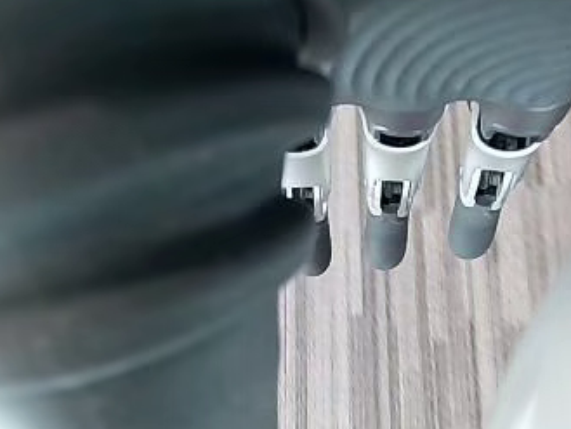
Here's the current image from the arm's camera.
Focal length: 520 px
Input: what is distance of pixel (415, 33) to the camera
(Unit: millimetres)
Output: about 79 mm
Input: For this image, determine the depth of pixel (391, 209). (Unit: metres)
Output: about 0.172 m
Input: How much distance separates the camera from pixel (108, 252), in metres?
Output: about 0.052 m
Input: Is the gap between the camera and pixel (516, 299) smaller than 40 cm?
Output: no
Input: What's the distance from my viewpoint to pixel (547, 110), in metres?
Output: about 0.108 m
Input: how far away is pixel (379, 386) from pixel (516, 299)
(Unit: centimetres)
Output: about 21.0 cm
